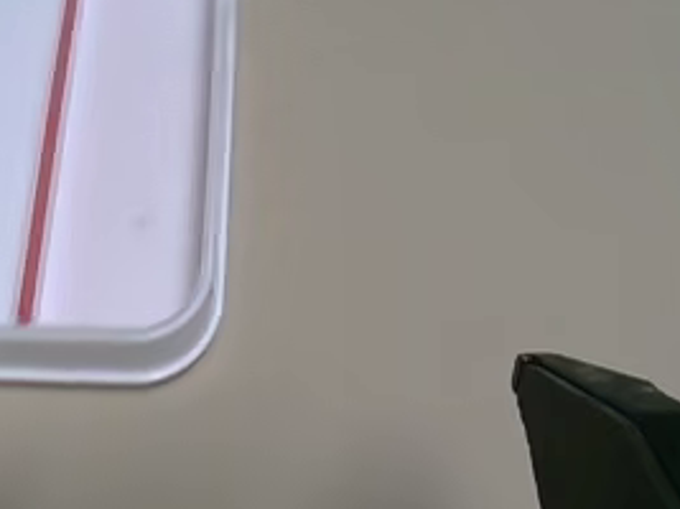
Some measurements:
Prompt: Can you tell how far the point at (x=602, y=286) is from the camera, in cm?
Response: about 21.1 cm

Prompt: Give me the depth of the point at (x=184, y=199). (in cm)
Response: about 20.8 cm

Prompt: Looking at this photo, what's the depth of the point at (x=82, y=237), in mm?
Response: about 200 mm

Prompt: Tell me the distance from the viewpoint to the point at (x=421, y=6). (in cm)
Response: about 25.3 cm

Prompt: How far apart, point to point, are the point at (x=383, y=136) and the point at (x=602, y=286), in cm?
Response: about 5.5 cm

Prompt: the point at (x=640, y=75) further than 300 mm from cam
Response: no

